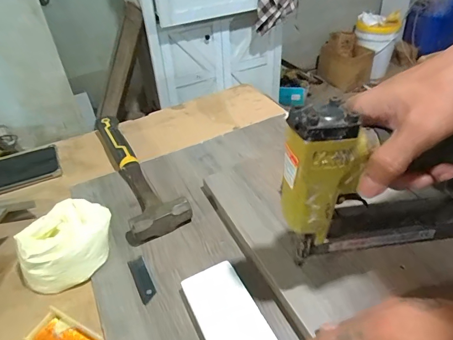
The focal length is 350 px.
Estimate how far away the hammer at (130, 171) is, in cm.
49.7
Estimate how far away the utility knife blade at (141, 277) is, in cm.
36.7
